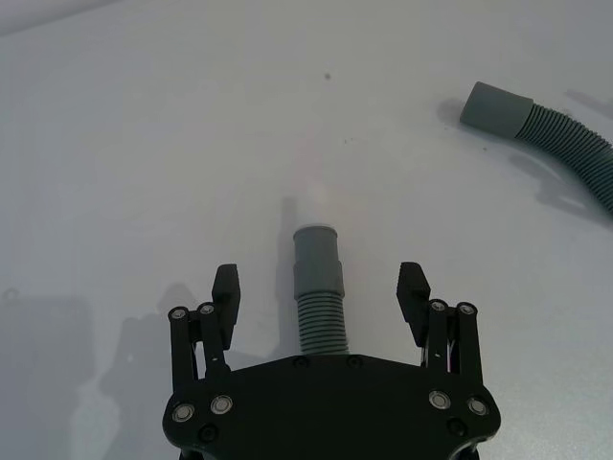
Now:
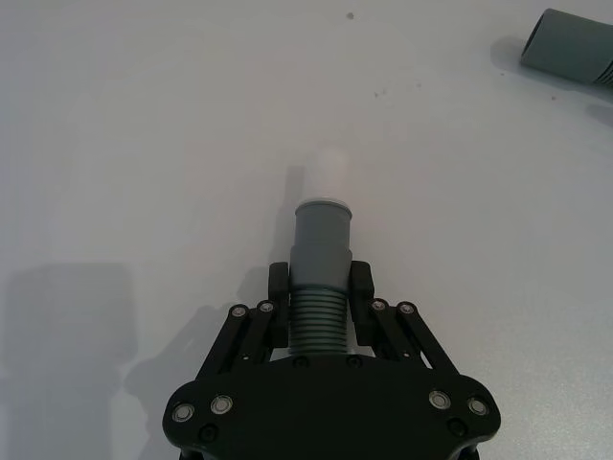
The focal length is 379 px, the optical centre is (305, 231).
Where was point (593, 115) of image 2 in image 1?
[514, 163]
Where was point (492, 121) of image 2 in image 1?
[437, 165]
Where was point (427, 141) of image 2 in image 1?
[385, 180]
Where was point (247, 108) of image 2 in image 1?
[242, 151]
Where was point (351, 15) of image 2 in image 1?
[328, 76]
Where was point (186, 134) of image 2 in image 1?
[193, 171]
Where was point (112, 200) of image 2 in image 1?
[133, 222]
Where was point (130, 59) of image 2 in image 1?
[148, 109]
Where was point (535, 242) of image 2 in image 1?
[466, 261]
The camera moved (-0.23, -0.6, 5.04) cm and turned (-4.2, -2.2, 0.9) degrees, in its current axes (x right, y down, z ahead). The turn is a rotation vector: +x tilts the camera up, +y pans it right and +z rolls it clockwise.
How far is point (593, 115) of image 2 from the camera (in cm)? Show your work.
Same point in image 1: (514, 163)
Lens distortion: small
With the camera's turn undone = (514, 163) rotated by (4.2, 2.2, -0.9) degrees = (536, 128)
Disparity in x = 536 - 593 = -57 px
Pixels from centre = 536 - 305 = 231 px
Depth = (focal length * move right - pixels from centre * move ahead) / disparity = (379 * (-0.23) - 231 * 5.04) / (-57) = (-87.17 - 1164.24) / (-57) = -1251.41 / (-57) = 22.0 cm
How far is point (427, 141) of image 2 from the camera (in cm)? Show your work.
Same point in image 1: (385, 180)
Lens distortion: small
With the camera's turn undone = (385, 180) rotated by (4.2, 2.2, -0.9) degrees = (400, 149)
Disparity in x = 400 - 427 = -27 px
Pixels from centre = 400 - 305 = 95 px
Depth = (focal length * move right - pixels from centre * move ahead) / disparity = (379 * (-0.23) - 95 * 5.04) / (-27) = (-87.17 - 478.8) / (-27) = -565.97 / (-27) = 21.0 cm
